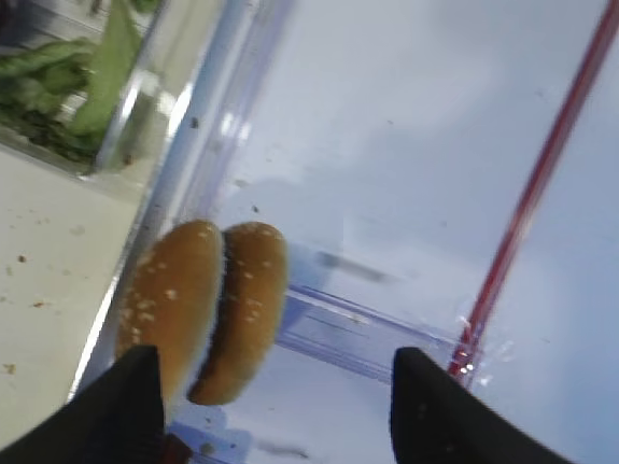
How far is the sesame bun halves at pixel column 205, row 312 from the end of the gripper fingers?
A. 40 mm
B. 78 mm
B. 78 mm
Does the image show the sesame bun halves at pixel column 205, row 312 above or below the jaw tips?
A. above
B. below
A. above
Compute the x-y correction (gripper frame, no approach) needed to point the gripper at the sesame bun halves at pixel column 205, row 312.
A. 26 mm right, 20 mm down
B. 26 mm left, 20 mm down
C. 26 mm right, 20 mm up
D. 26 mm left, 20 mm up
B. 26 mm left, 20 mm down
